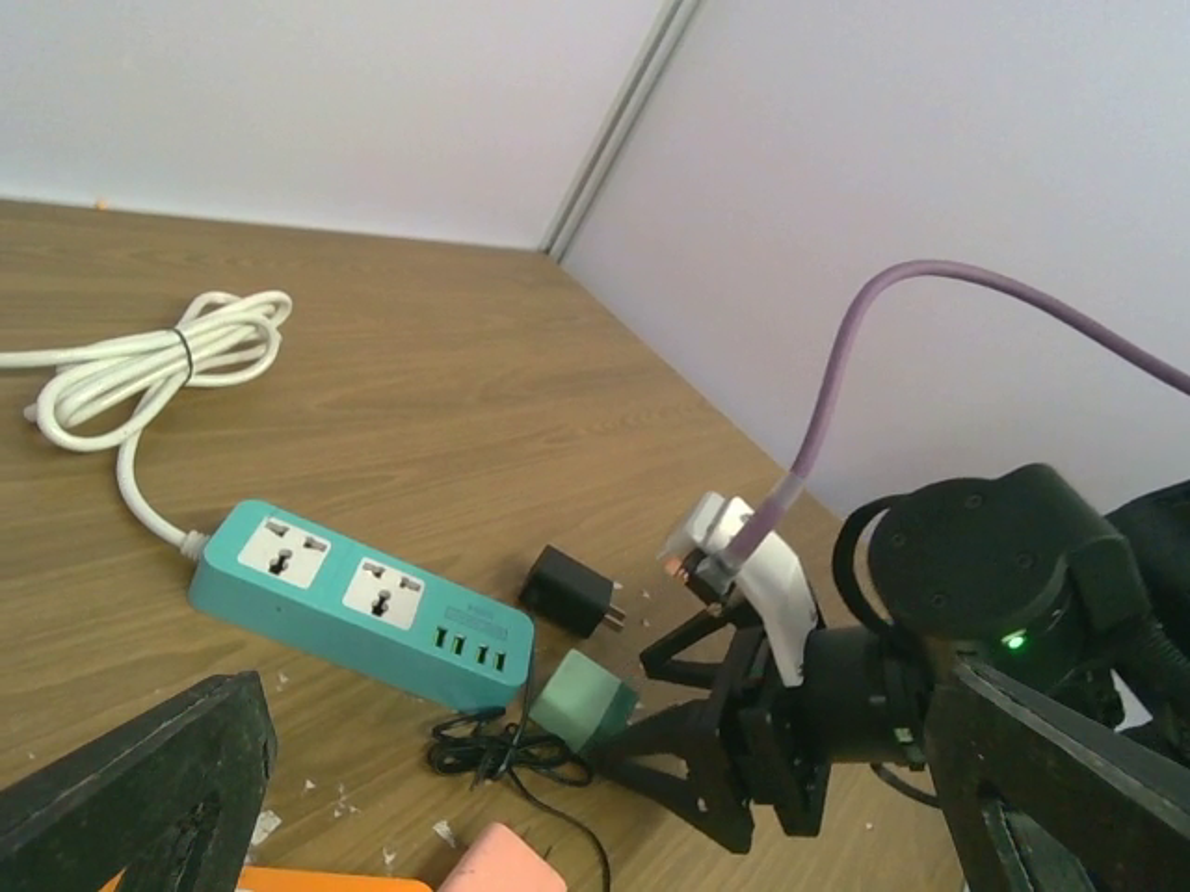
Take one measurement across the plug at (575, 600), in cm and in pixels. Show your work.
Real span ≈ 3.6 cm
Edges: (563, 625), (591, 570)
Span in pixels = √((591 - 563)² + (625 - 570)²) = 62 px
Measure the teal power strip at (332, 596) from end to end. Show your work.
Real span ≈ 15.7 cm
Edges: (207, 546), (526, 674)
Span in pixels = √((526 - 207)² + (674 - 546)²) = 344 px
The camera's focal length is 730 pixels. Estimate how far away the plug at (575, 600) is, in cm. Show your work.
Depth = focal length × real span / span in pixels = 730 × 3.6 / 62 = 42.4 cm
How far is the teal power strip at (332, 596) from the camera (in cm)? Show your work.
Depth = focal length × real span / span in pixels = 730 × 15.7 / 344 = 33.3 cm
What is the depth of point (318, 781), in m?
0.297
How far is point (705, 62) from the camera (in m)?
0.809
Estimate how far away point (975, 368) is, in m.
0.691
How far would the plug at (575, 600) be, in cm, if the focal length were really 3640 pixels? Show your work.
Depth = focal length × real span / span in pixels = 3640 × 3.6 / 62 = 211.4 cm
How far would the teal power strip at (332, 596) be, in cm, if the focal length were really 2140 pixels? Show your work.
Depth = focal length × real span / span in pixels = 2140 × 15.7 / 344 = 97.7 cm
